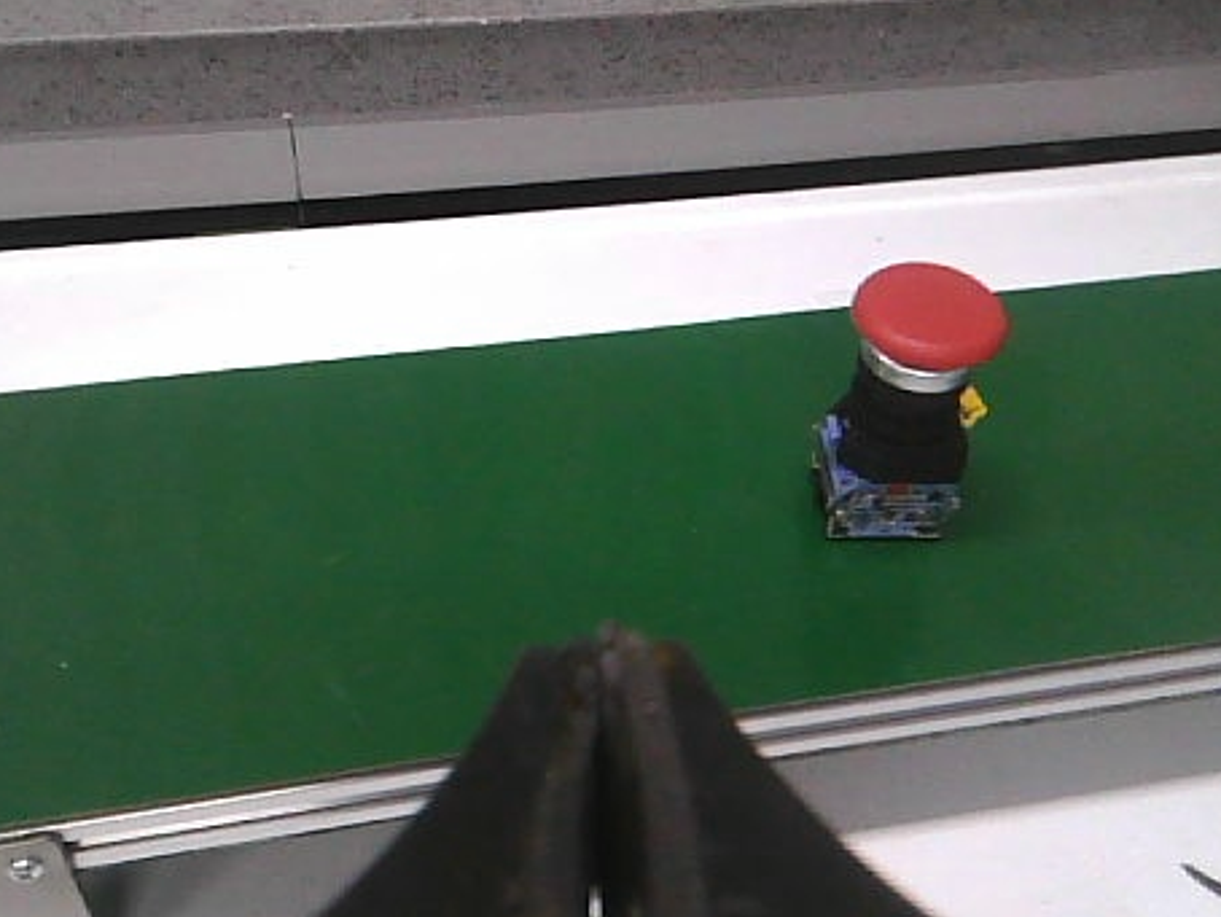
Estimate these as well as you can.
<question>Can you estimate how wide the red button actually is? Reply in plain English.</question>
<answer>Around 0.038 metres across.</answer>
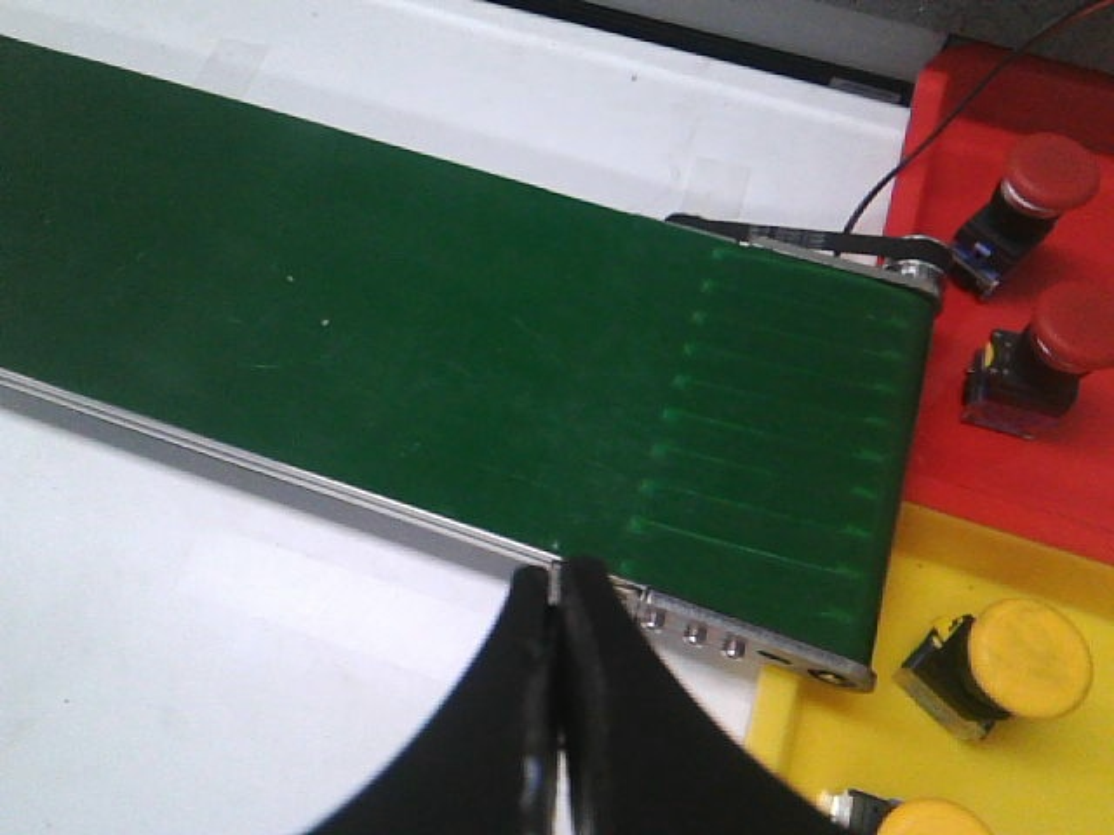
<question>Can you estimate how wide the yellow button seen at 1031,656 actually is? Reply in plain English.</question>
<answer>Around 0.038 metres across.</answer>
